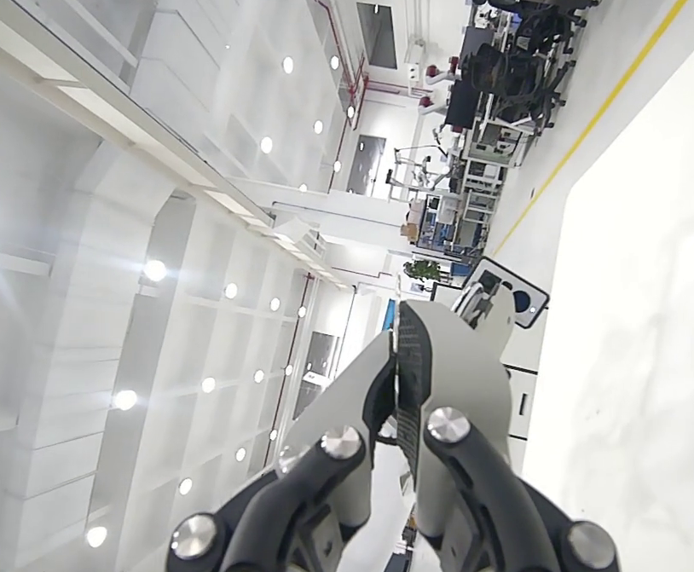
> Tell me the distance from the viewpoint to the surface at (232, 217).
About 481.4 cm.
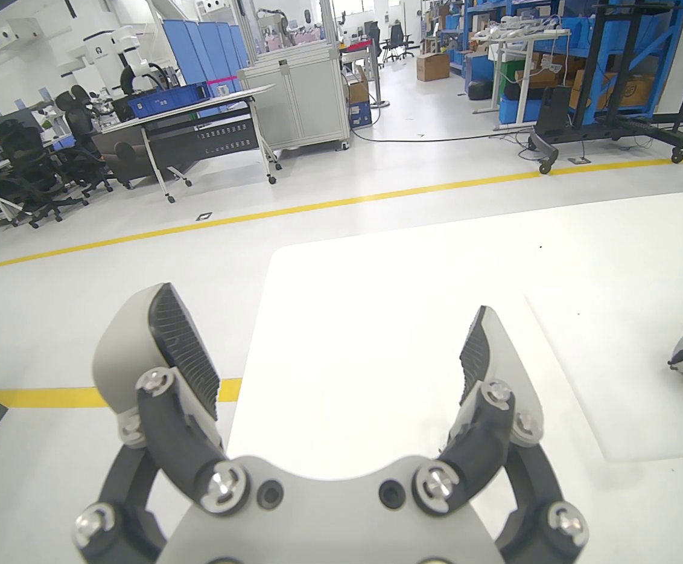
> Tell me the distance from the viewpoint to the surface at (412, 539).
About 5.1 cm.
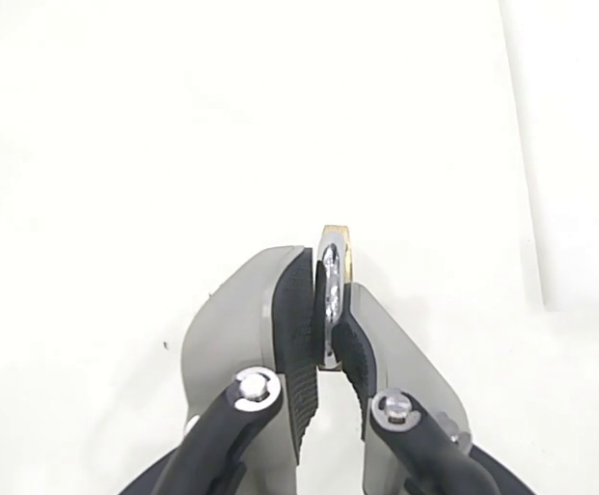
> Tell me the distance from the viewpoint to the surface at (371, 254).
About 18.0 cm.
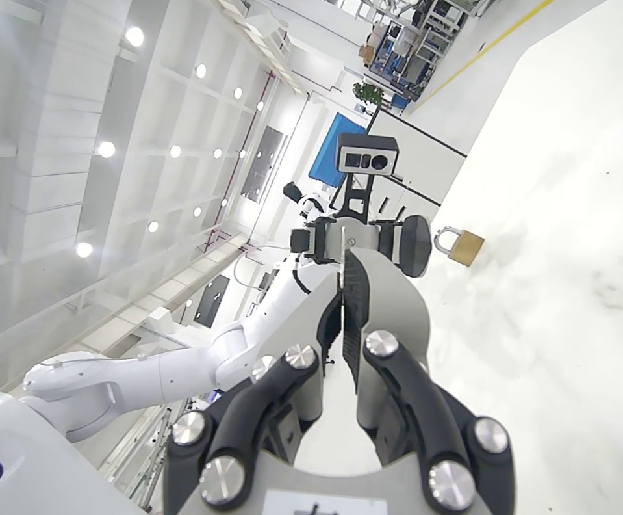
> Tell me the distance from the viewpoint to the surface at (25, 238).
About 297.6 cm.
